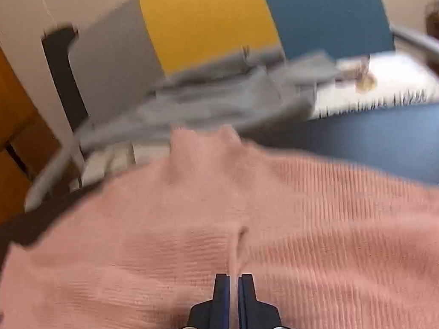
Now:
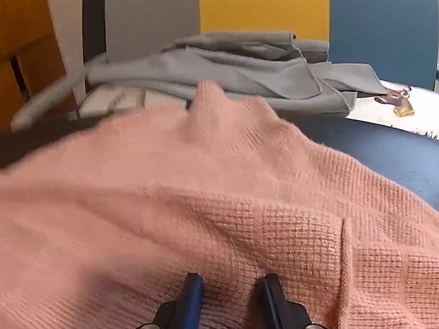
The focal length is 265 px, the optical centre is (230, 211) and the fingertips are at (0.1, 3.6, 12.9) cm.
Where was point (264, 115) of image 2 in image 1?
[229, 141]
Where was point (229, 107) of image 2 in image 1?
[199, 144]
